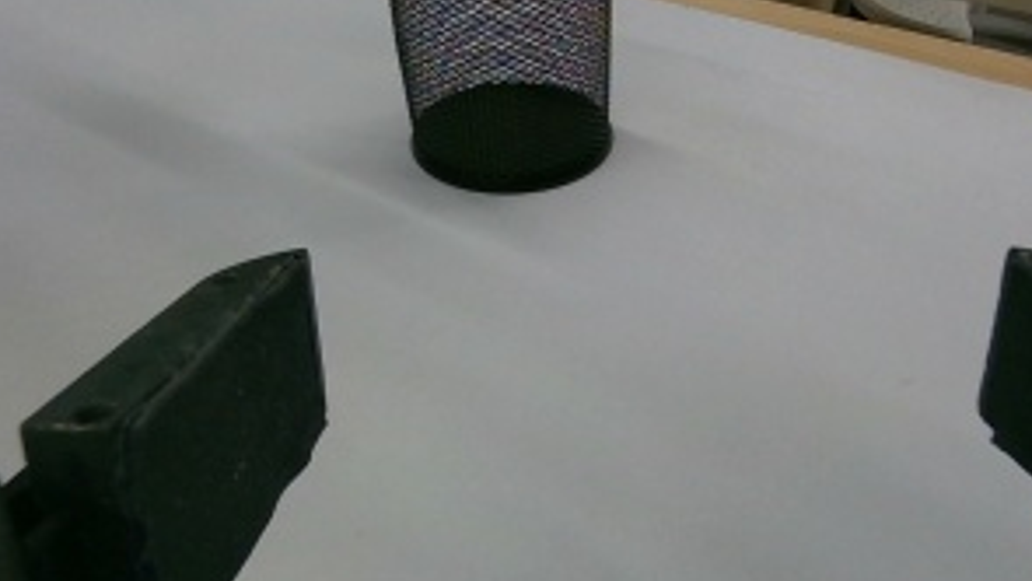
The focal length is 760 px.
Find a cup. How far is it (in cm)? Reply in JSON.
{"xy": [505, 26], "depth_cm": 25.7}
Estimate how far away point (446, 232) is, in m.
0.268
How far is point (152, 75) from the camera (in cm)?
36.7
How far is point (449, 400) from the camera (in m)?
0.207
